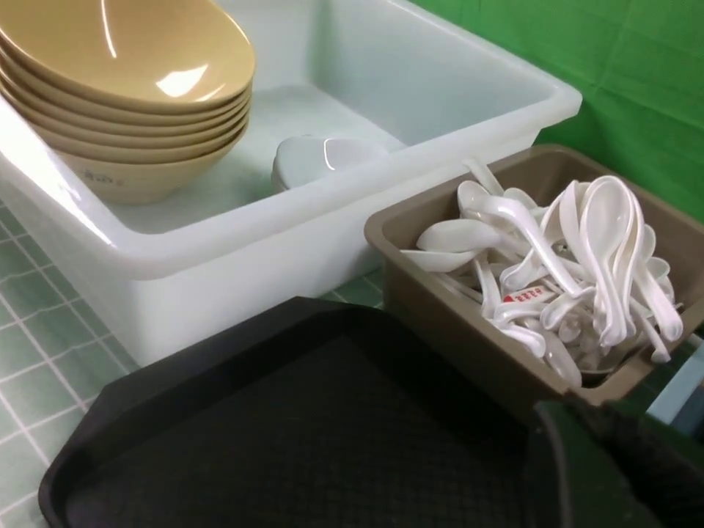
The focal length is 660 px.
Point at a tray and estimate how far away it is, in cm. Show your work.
Pixel: (303, 424)
Opposite edges: (89, 412), (503, 412)
Apparent size = 503 - 89 = 414 px
Real size ≈ 29.7 cm
Distance = focal length × real size / apparent size = 660 × 29.7 / 414 = 47.3 cm
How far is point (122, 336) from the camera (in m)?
0.496
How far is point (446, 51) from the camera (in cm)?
73.5
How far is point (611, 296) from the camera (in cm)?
47.5
